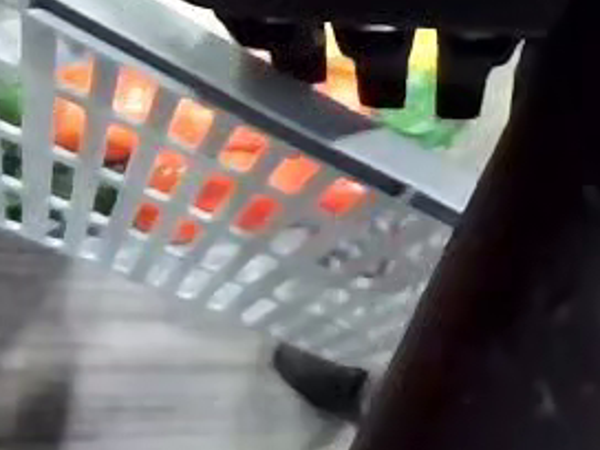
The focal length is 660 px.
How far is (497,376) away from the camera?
7.8 cm

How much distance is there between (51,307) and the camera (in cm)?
89.5

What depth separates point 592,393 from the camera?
7.4cm

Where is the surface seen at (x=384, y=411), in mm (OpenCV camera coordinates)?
(12, 26, 92)

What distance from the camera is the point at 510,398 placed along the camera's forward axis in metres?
0.077

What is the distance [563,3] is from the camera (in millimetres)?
86

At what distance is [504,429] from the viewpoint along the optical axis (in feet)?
0.255

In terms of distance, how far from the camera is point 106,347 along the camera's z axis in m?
0.897

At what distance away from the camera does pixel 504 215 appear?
82 mm

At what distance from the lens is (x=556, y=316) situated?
7.5 cm
